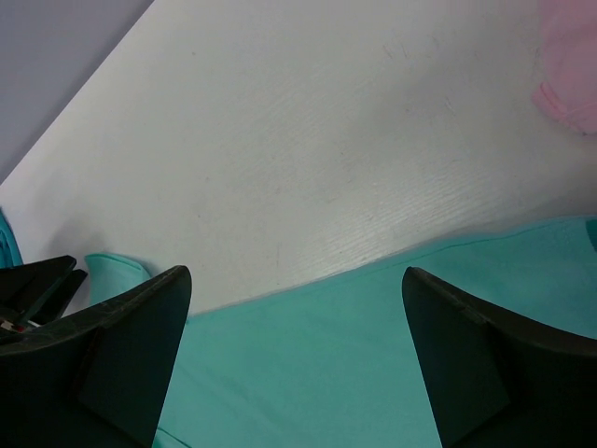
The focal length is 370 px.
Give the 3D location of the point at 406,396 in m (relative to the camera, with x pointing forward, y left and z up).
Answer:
(0.272, -0.082, -0.129)

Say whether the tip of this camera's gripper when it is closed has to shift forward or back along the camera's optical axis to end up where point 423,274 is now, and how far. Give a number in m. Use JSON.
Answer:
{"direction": "back", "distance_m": 0.022}

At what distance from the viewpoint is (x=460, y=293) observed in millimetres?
107

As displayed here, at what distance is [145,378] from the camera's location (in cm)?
10.7

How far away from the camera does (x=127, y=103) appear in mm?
429

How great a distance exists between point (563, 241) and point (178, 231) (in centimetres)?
33.3

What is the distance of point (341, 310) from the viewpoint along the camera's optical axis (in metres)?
0.296

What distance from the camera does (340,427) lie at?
298mm

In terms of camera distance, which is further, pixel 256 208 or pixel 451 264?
pixel 256 208

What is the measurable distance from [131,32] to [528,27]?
0.403m

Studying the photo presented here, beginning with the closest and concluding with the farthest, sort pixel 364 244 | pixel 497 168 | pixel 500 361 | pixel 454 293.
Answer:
pixel 500 361 → pixel 454 293 → pixel 497 168 → pixel 364 244

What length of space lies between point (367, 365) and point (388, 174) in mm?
149

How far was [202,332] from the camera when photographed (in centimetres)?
37.1

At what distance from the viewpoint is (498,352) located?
0.075m

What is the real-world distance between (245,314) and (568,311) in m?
0.248

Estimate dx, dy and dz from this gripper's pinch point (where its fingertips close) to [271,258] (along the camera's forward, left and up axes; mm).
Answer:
(181, 19, -13)

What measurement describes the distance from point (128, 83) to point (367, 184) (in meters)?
0.320

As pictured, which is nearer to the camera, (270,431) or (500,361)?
(500,361)

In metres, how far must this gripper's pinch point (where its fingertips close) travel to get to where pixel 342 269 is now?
0.153

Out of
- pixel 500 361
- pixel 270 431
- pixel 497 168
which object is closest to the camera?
pixel 500 361

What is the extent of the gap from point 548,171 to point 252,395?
300 mm

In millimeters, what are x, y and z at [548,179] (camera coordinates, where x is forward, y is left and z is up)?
(226, -157, 27)

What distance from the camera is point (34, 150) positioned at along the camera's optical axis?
54.1 centimetres

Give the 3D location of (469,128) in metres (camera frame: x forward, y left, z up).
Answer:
(0.248, -0.118, 0.064)

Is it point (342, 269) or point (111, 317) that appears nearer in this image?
point (111, 317)

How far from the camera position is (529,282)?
0.760ft

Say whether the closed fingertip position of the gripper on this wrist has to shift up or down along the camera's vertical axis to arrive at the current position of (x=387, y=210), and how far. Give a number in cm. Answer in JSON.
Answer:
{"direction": "up", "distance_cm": 2.8}
